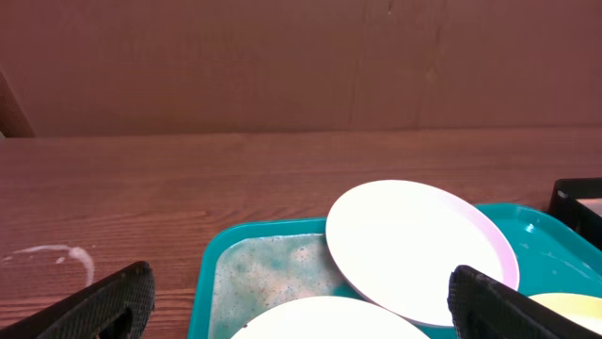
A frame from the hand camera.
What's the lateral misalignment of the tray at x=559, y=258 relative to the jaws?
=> Right by 27.9 cm
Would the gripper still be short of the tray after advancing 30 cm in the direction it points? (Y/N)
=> N
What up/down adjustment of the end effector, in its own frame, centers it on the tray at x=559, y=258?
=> Down by 15.9 cm
